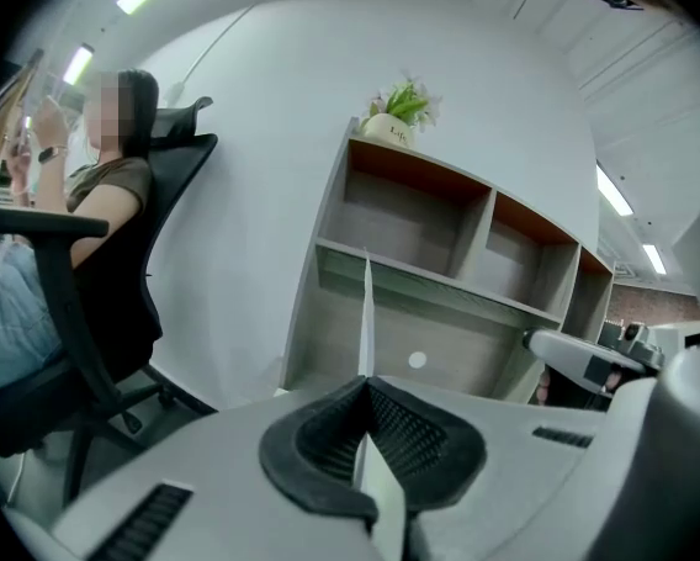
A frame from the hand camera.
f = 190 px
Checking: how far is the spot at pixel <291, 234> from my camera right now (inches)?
18.6 inches, roughly.

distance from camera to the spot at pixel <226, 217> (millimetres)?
484 millimetres.

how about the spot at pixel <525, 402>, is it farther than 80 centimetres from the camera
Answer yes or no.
no

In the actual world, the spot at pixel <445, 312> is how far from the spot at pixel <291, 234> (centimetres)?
The distance is about 44.7 centimetres.

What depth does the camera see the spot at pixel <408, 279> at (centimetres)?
The depth is 43.2 centimetres.

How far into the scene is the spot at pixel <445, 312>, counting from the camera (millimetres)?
About 437 millimetres from the camera.

